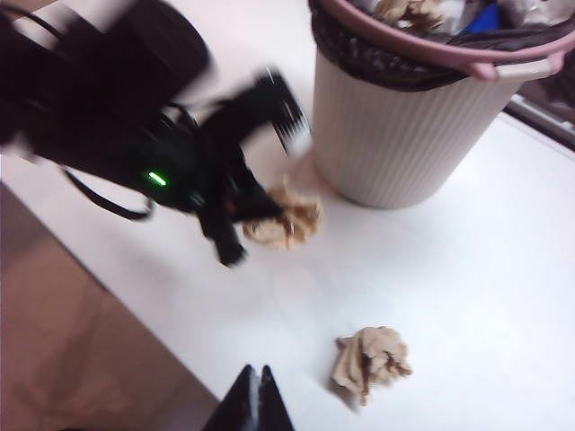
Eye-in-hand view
1. Please tell me the depth of the table located at <467, 297> as seen from the camera. Give it in centimeters.
46.8
2. What distance is there between point <372, 294> and the table located at <467, 297> (centimeters)?
10.9
3. Point <101, 71> and point <548, 338>: which of them is farther from the lens?
point <548, 338>
